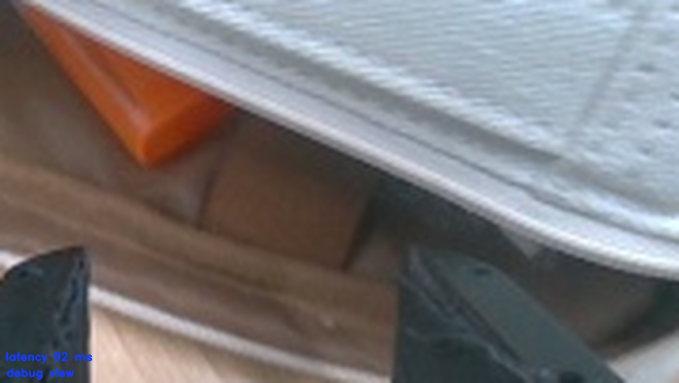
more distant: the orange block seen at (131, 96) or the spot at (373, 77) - The orange block seen at (131, 96)
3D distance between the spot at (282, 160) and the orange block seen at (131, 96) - 2.8 cm
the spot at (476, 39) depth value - 10.6 cm
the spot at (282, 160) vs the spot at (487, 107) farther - The spot at (282, 160)
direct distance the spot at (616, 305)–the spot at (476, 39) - 5.9 cm
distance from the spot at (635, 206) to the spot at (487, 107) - 2.2 cm
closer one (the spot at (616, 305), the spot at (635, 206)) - The spot at (635, 206)
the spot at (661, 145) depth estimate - 10.8 cm
